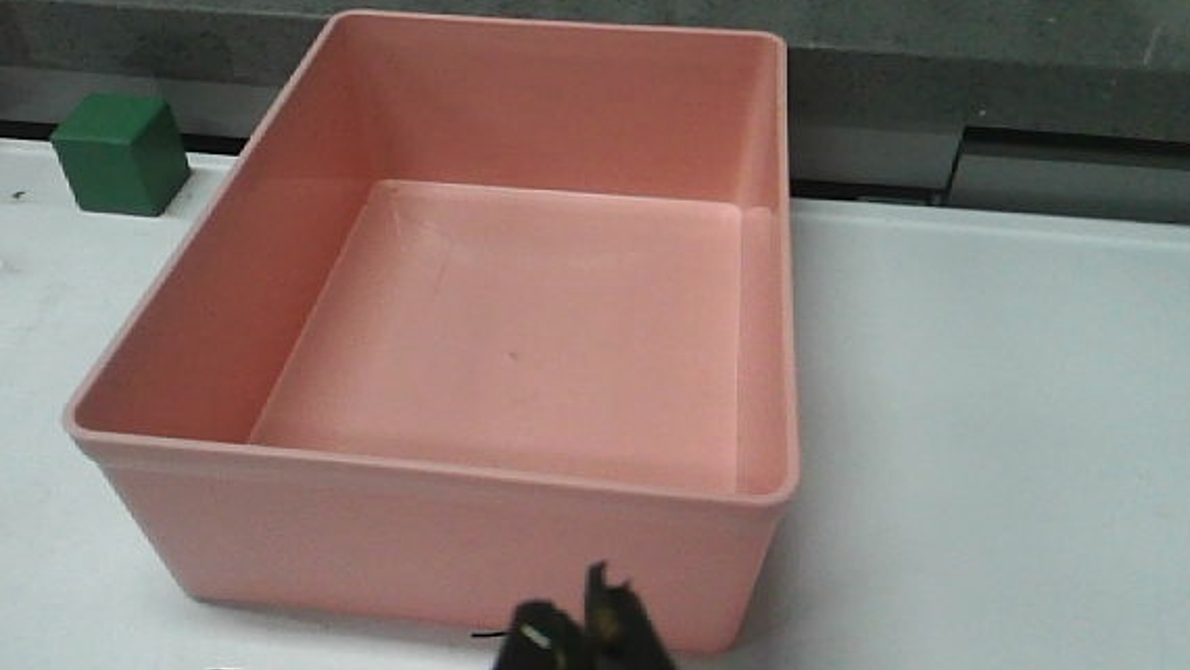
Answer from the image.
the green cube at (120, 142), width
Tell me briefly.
About 66 mm, judging by the image.
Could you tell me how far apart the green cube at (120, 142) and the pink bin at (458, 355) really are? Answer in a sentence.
They're about 229 mm apart.
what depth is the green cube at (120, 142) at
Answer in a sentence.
It's about 560 mm away.
